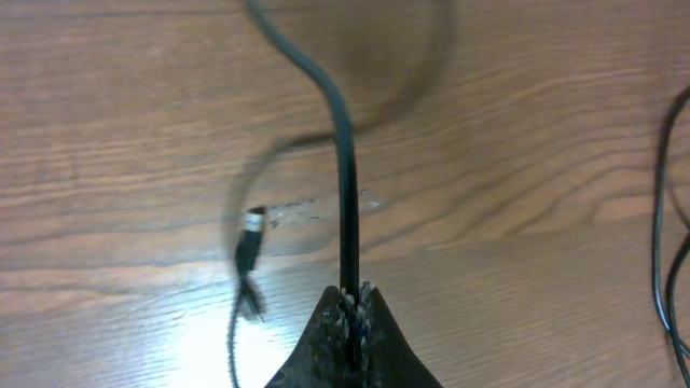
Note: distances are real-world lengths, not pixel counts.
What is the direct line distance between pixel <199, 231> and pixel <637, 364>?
39.2 centimeters
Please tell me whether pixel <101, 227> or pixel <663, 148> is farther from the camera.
pixel <663, 148>
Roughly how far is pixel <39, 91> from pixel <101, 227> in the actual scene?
10.1 centimeters
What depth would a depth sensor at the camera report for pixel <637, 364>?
31.0 centimeters
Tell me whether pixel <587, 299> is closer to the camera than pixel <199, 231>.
nope
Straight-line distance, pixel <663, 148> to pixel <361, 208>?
27.0 centimeters
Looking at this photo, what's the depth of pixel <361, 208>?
26.7 centimeters
